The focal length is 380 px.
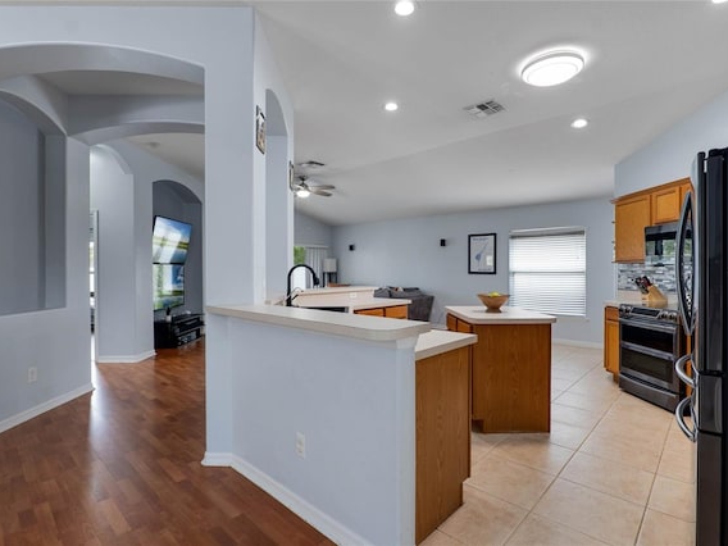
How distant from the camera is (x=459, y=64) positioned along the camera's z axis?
2843mm

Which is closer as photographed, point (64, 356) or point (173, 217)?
point (64, 356)

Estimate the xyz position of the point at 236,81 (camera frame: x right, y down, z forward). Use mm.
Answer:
(-775, -1165, 2290)

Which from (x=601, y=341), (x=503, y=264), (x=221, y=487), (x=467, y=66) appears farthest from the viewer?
(x=503, y=264)

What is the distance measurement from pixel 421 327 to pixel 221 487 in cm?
151

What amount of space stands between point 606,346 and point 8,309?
5.81 m

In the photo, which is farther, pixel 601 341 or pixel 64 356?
pixel 601 341

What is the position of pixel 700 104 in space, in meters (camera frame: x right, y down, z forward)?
(3.09, -1.55, 3.44)

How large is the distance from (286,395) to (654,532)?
1.83 meters

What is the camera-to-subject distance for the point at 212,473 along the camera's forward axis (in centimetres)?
220

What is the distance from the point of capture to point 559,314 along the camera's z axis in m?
6.40

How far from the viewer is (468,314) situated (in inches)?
116

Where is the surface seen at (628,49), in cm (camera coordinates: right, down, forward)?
(185, -156, 262)

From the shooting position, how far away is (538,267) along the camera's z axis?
22.0ft

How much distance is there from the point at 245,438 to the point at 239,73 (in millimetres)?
2179

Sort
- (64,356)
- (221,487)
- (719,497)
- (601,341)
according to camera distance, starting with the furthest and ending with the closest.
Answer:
(601,341) > (64,356) > (221,487) > (719,497)

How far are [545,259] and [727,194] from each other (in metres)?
5.70

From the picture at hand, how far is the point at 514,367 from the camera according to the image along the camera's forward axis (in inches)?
108

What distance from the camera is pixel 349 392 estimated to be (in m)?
1.60

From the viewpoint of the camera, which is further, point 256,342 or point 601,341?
point 601,341

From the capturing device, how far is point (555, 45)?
101 inches

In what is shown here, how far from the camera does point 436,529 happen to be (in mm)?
1739

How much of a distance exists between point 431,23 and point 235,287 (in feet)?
6.79
